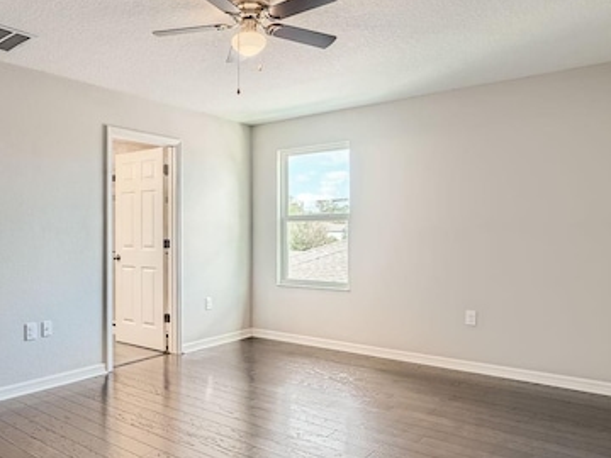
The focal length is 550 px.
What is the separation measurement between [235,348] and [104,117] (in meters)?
2.65

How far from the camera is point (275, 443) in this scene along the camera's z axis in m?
3.16

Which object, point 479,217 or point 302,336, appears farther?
point 302,336

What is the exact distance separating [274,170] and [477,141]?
2131 mm

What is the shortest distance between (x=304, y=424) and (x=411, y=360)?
2.02 metres

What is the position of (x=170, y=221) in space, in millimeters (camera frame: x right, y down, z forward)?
(-1348, -75, 5284)

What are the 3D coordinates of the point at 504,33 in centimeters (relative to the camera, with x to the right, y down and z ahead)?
(122, -123, 370)

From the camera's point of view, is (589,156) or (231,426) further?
(589,156)

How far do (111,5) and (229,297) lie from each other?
3687 mm

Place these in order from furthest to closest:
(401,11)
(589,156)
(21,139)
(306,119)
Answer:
(306,119) → (589,156) → (21,139) → (401,11)

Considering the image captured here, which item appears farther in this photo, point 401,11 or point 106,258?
point 106,258

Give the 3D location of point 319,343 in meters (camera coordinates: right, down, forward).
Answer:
(0.12, 1.19, 5.78)

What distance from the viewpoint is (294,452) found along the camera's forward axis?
9.99ft

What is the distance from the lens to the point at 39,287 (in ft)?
13.0

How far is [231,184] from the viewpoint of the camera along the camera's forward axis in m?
5.99

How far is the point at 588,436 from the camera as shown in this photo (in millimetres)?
3527

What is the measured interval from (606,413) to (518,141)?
2.11 m

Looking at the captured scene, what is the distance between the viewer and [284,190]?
20.0ft

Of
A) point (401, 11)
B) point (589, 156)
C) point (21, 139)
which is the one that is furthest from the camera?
point (589, 156)

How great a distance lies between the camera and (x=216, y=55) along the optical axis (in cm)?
379

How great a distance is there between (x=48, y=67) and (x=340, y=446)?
3312 mm

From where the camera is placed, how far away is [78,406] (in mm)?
3608

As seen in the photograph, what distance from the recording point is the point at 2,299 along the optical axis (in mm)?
3707
